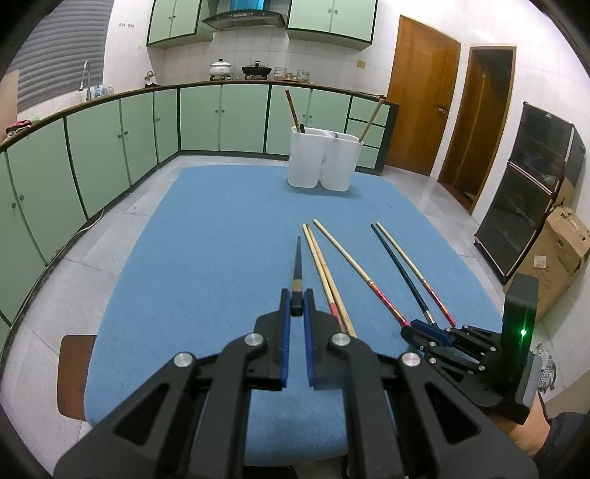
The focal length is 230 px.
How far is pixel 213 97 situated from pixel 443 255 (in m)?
2.258

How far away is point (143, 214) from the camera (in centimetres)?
120.1

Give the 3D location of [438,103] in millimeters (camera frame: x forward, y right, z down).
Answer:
(2029, 1789, -1747)

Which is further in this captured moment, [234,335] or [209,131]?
[209,131]

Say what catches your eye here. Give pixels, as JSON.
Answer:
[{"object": "cardboard box", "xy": [561, 251]}]

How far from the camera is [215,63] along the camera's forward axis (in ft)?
5.519

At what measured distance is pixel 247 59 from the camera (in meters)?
1.899

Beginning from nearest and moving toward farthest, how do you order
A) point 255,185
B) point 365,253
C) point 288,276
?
point 288,276 < point 365,253 < point 255,185

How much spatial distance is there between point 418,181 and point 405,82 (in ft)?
4.064

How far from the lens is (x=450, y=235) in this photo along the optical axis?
4.805 feet

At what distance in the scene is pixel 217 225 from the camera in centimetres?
35.0

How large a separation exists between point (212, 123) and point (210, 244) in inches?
83.34

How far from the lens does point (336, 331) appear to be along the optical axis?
0.087 m

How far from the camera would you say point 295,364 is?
19.4 cm

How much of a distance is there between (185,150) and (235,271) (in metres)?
2.368

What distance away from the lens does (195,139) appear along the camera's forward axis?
203.0 cm

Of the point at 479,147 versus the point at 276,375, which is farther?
the point at 479,147

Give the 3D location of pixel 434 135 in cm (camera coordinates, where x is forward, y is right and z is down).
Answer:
(230.5, 180.4, -139.6)
